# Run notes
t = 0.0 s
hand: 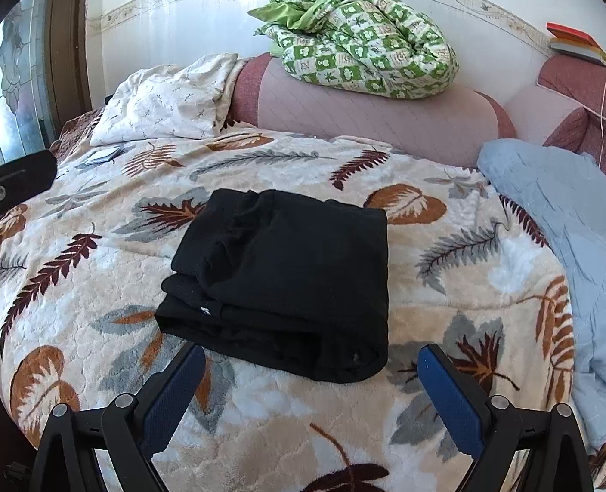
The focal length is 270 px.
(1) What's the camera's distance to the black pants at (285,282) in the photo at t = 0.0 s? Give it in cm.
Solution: 18.6 cm
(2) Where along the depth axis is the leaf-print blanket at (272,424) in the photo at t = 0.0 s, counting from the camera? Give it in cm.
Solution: 15.0 cm
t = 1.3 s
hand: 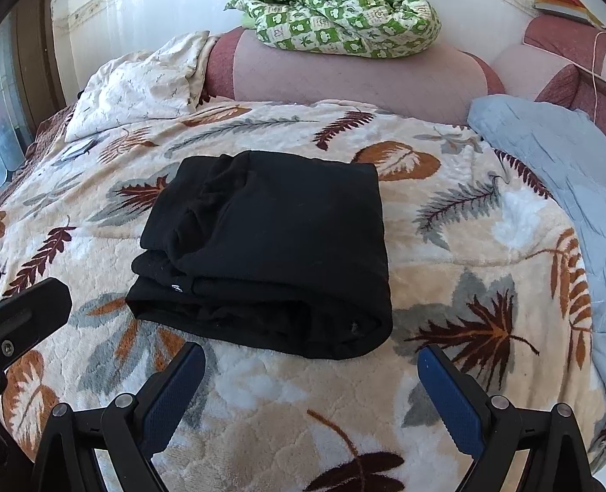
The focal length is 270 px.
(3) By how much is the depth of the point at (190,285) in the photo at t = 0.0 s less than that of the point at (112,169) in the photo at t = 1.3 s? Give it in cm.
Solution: 13.5 cm
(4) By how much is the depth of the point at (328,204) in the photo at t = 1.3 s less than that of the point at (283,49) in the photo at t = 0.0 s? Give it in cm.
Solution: 32.7 cm
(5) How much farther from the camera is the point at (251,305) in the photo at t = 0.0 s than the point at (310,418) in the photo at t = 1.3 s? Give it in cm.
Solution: 4.2 cm
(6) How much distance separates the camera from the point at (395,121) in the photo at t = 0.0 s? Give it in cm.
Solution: 56.2 cm
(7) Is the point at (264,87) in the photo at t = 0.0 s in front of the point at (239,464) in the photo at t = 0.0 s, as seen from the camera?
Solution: No
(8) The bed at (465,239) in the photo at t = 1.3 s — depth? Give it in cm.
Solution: 24.6 cm
